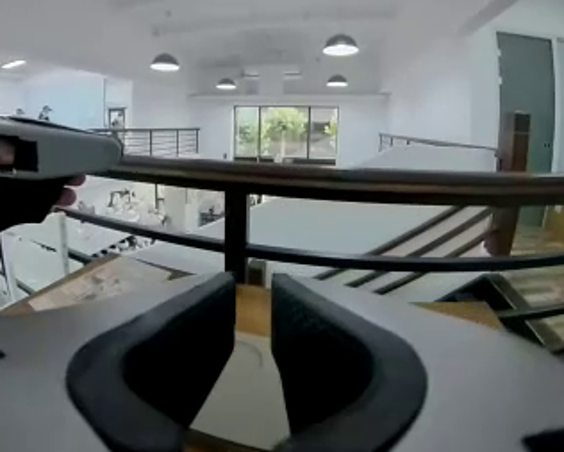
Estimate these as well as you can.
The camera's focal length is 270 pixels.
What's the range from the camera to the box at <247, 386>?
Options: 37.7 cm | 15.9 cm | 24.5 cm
37.7 cm
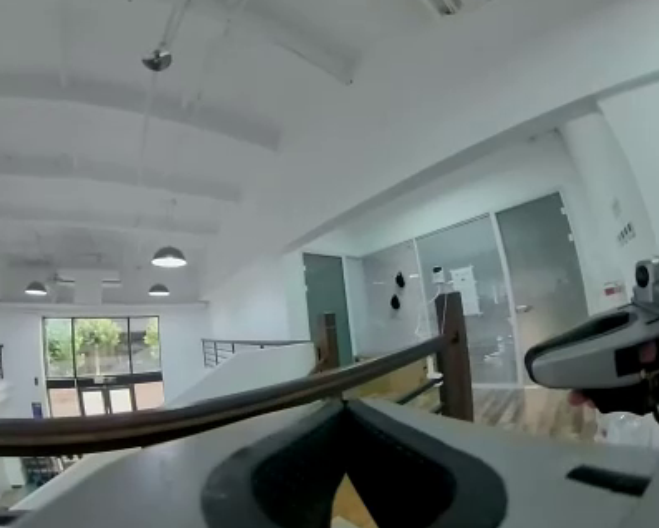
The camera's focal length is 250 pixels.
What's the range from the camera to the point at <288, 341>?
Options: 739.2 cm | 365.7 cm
365.7 cm
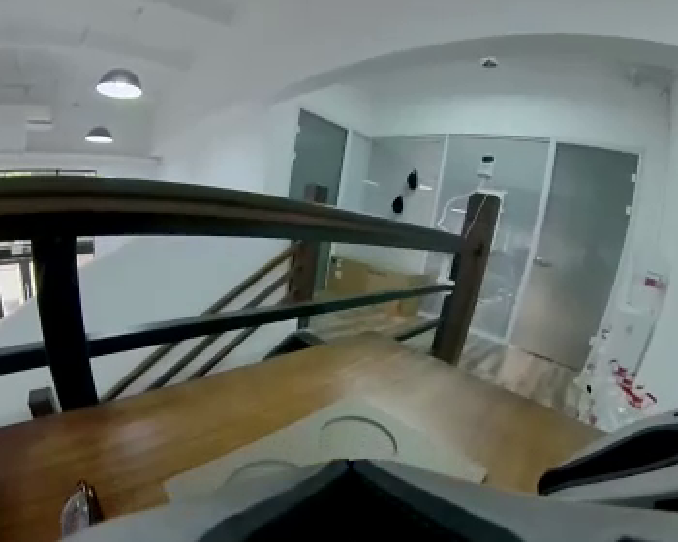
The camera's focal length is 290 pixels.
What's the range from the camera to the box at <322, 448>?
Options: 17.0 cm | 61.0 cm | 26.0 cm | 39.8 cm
26.0 cm
